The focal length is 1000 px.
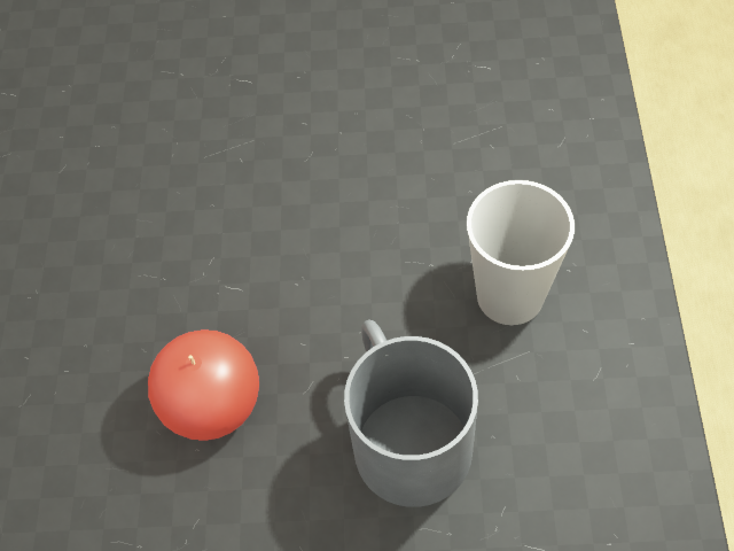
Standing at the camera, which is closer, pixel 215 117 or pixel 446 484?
pixel 446 484

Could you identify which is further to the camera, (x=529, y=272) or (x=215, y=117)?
(x=215, y=117)

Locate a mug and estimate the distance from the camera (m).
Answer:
(411,417), 0.737 m

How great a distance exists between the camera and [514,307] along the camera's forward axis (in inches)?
29.15

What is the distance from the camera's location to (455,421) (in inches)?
28.85

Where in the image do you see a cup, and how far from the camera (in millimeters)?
(517, 239), 765 millimeters

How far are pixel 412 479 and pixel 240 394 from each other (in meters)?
0.14

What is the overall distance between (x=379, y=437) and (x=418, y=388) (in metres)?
0.05

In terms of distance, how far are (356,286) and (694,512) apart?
30.2cm

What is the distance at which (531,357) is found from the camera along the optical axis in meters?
0.76

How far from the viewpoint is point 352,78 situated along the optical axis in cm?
90.9

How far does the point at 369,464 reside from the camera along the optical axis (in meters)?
0.66

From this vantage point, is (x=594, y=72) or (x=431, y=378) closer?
(x=431, y=378)

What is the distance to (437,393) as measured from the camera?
2.391ft

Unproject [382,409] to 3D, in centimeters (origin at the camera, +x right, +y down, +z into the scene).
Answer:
(1.1, 9.9, 74.1)

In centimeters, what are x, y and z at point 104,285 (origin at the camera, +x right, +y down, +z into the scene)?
(-21.3, 0.8, 81.3)

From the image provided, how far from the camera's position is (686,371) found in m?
0.75

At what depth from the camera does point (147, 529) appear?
0.71m

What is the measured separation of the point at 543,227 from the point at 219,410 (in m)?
0.27
